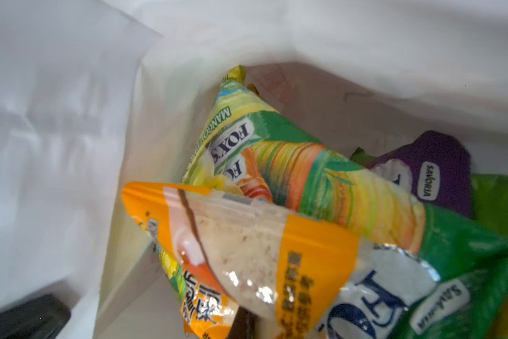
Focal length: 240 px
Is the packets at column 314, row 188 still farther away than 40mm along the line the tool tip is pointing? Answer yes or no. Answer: no
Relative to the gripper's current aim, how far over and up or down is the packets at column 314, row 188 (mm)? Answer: 22mm right, then 44mm up
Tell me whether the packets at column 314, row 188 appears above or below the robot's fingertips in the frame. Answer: above
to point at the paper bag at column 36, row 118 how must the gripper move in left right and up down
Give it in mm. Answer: 54mm left, then 73mm up
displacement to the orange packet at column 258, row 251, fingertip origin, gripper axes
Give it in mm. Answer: 1mm right, then 40mm up, then 10mm back
